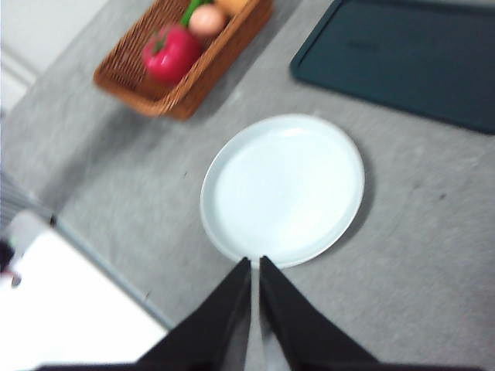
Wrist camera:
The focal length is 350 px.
how far ahead along the gripper direction is the plate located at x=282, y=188
Measure in inches. Roughly is fine. Leave out the unit.
=> 10
Before grasping the plate, does the gripper need to go left? Write 1 for yes and 0 for no.
=> 0
